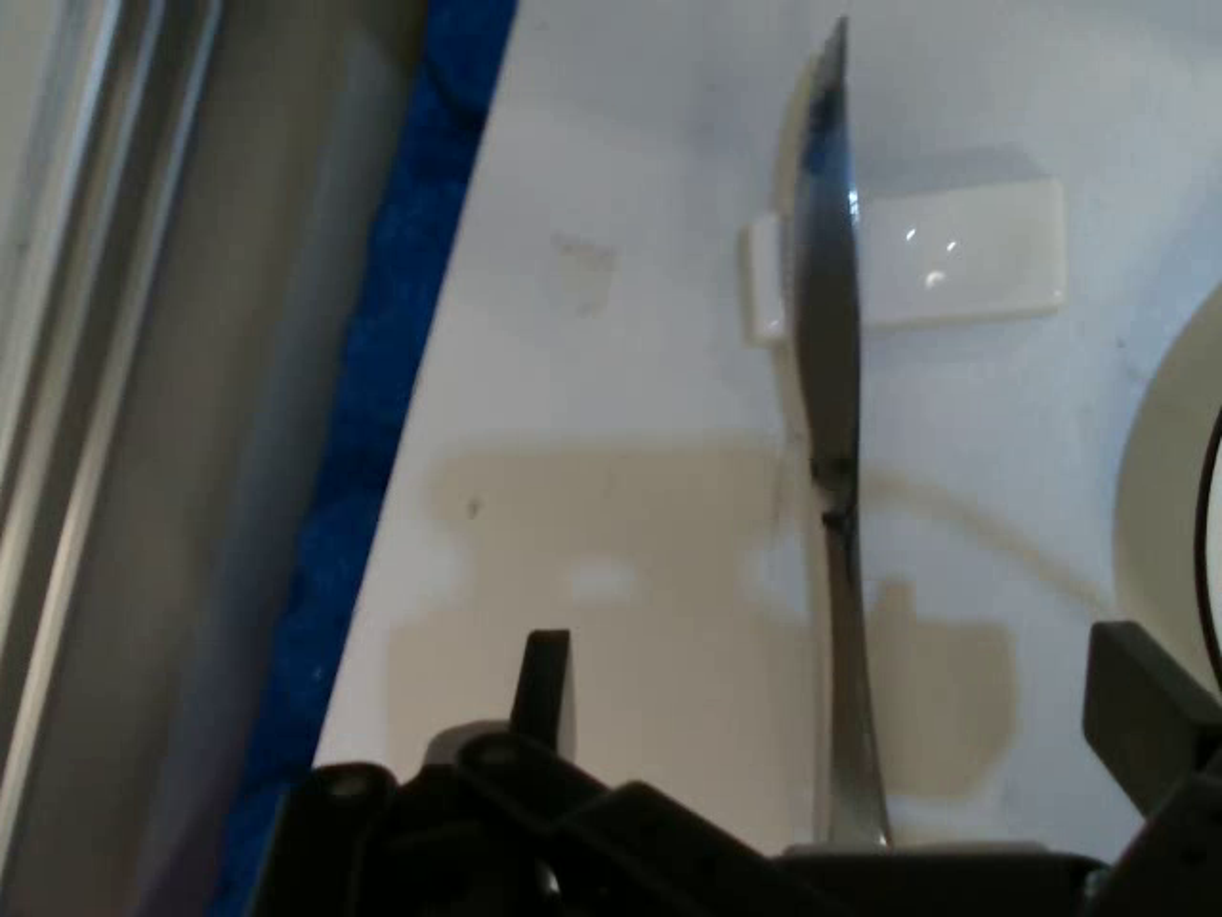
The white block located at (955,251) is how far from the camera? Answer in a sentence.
The photo places the white block located at (955,251) at a depth of 27.8 cm.
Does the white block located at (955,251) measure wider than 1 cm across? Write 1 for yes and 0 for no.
1
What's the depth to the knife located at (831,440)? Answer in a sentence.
The camera depth at the knife located at (831,440) is 28.6 cm.
